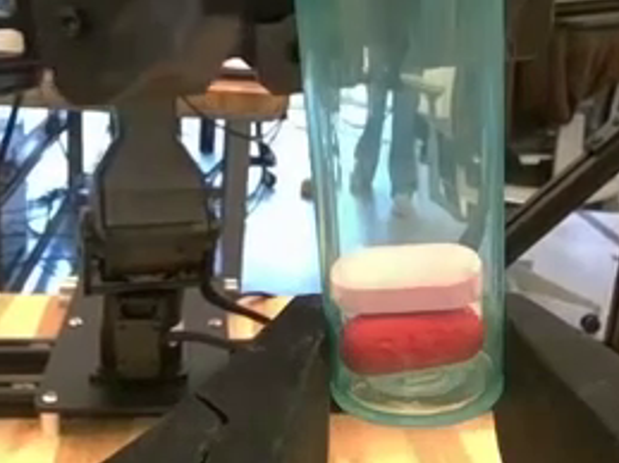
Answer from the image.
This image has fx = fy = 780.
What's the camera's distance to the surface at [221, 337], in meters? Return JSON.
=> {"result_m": 0.584}
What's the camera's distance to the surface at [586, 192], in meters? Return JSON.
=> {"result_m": 0.526}
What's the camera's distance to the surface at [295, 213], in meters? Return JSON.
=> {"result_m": 3.178}
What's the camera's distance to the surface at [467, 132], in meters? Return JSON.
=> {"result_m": 0.088}
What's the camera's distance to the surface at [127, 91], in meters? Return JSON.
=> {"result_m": 0.141}
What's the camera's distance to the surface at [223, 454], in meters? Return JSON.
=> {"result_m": 0.064}
